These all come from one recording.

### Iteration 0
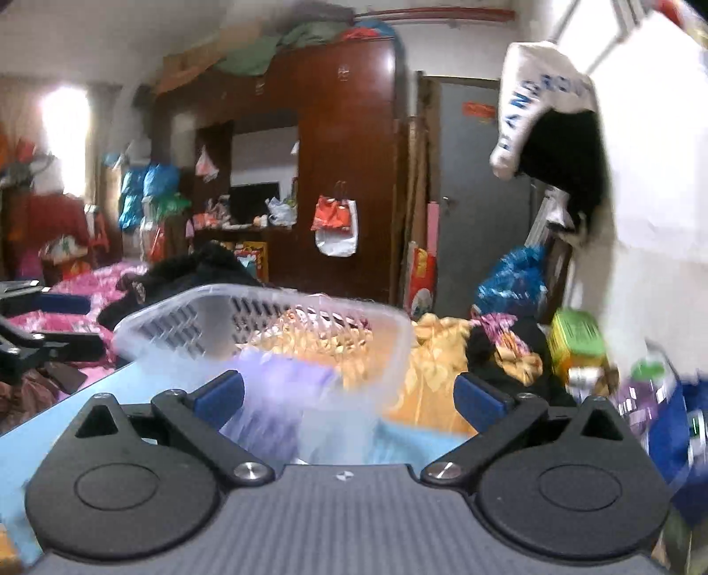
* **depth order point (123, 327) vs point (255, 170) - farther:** Point (255, 170)
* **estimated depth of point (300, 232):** 9 ft

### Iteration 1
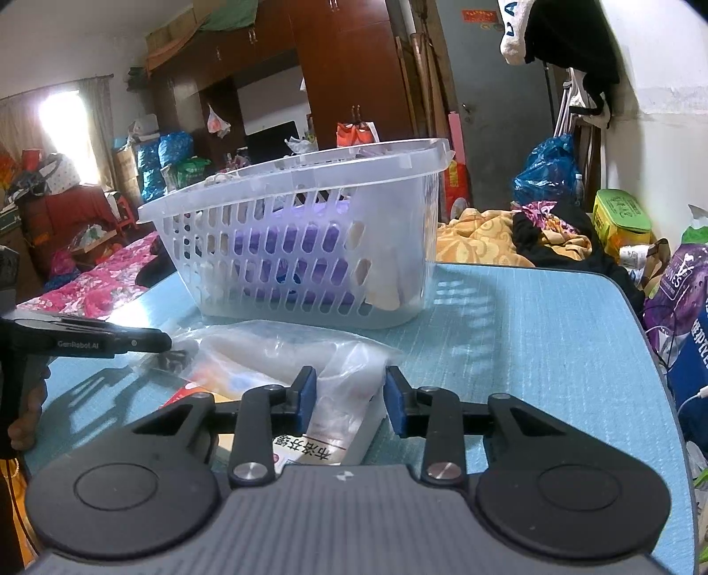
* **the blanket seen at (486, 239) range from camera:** 3 ft
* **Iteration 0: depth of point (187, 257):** 5 ft
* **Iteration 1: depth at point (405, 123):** 7 ft
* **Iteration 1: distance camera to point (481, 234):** 3 ft
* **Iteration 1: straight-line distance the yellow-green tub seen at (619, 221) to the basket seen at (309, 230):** 3 ft
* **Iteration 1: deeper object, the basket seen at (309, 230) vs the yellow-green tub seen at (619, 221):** The yellow-green tub
